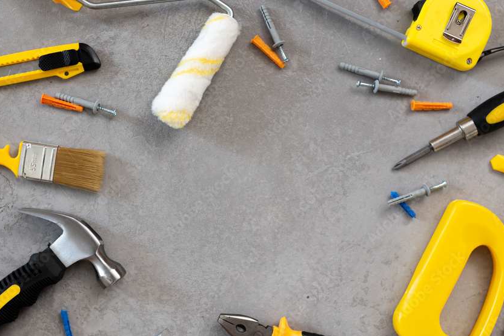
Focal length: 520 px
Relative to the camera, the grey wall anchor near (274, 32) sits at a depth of 495 millimetres.
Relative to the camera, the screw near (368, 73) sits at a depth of 497 millimetres.
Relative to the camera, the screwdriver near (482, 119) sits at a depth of 486 millimetres.
